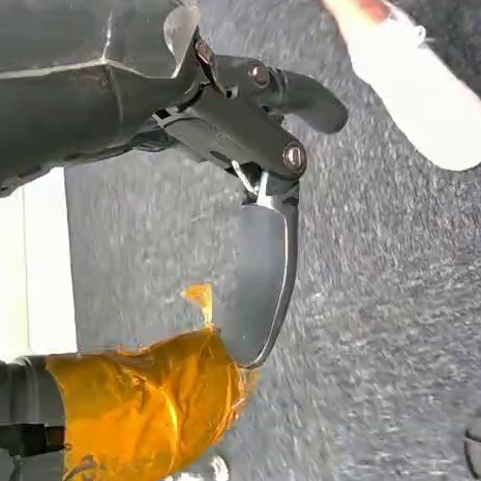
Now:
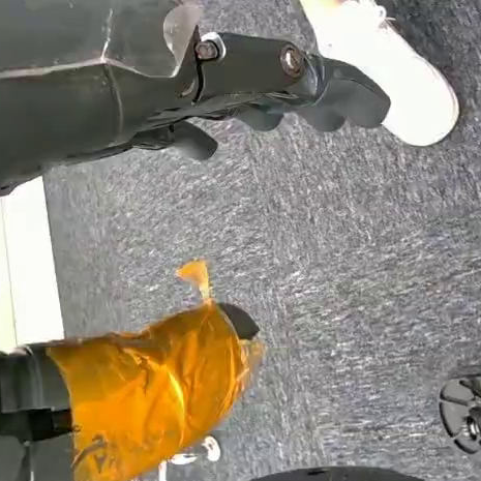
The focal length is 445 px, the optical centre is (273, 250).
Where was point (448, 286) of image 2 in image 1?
[478, 317]
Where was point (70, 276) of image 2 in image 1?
[86, 283]
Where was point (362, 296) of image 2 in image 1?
[385, 322]
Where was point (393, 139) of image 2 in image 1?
[425, 162]
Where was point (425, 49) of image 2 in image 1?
[464, 72]
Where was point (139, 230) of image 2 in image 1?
[158, 240]
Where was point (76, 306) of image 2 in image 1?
[90, 314]
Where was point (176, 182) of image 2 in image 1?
[198, 194]
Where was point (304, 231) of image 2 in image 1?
[328, 251]
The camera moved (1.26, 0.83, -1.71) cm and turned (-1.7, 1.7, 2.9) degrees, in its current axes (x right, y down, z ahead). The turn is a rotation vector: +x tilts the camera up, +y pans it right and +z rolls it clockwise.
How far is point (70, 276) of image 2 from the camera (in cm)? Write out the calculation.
In image 1: (86, 283)
Lens distortion: small
With the camera's turn undone = (86, 283) rotated by (1.7, -1.7, -2.9) degrees = (72, 280)
Shift in y = 280 − 276 = 4 px, too small to triangulate
Depth ≈ 109.4 cm
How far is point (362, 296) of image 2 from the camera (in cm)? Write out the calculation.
In image 1: (385, 322)
Lens distortion: small
With the camera's turn undone = (385, 322) rotated by (1.7, -1.7, -2.9) degrees = (374, 303)
Shift in x = 374 − 362 = 12 px
Pixels from centre = 374 − 273 = 101 px
Depth = (focal length × move right − pixels from centre × move ahead) / shift = (445 × 1.26 − 101 × (-1.71)) / 12 = (560.7 − (-172.71)) / 12 = 733.41 / 12 = 61.1 cm
